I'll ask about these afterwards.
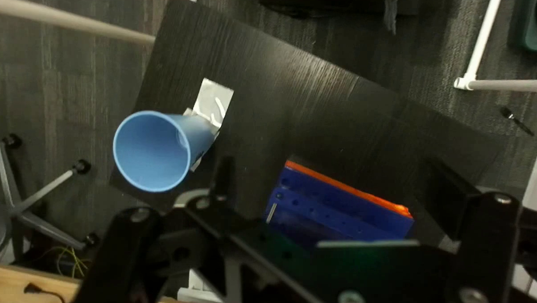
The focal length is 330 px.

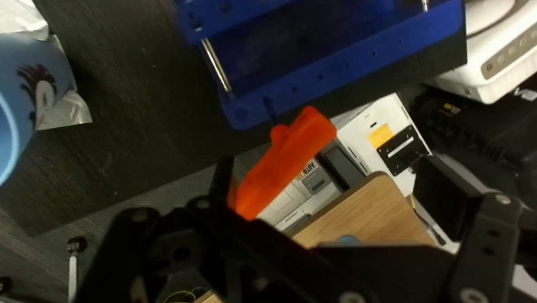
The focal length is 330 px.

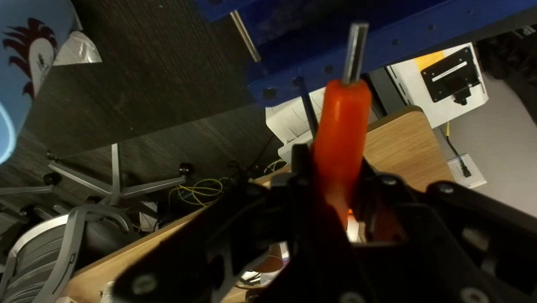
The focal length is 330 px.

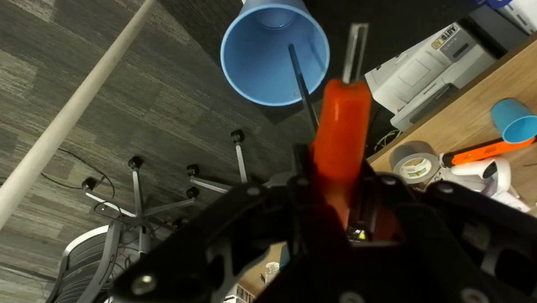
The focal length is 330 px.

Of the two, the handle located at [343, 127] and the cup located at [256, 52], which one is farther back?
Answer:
The cup is the farther one.
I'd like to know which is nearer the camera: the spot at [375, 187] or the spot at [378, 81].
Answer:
Pretty sure it's the spot at [375, 187].
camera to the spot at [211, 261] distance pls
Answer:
3.6 inches or so.
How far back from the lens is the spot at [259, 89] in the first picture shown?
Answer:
Around 19.6 inches.
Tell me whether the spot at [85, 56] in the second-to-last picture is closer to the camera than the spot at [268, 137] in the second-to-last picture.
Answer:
Yes
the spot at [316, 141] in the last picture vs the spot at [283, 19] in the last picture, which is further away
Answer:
It would be the spot at [283, 19] in the last picture.
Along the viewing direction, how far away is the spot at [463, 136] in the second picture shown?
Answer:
It's roughly 35.5 inches from the lens.
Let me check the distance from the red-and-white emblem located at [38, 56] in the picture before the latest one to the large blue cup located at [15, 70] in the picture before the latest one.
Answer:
I get 1.3 inches.
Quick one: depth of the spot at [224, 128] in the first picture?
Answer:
It's about 20.3 inches away.
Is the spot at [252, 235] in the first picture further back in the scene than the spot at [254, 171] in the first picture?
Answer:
No
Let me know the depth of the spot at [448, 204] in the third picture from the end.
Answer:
Roughly 5.2 inches from the viewpoint.
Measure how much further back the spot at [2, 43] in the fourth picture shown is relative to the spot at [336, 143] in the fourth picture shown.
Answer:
That's about 44.8 inches.
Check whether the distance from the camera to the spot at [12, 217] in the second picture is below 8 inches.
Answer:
No
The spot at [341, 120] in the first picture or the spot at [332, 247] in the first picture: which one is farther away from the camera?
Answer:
That would be the spot at [341, 120] in the first picture.
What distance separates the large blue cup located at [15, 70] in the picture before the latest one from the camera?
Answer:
I'd say 7.6 inches.
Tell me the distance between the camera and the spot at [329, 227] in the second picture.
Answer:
It's roughly 26.7 inches from the lens.
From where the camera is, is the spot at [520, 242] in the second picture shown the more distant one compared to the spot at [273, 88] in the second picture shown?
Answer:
No
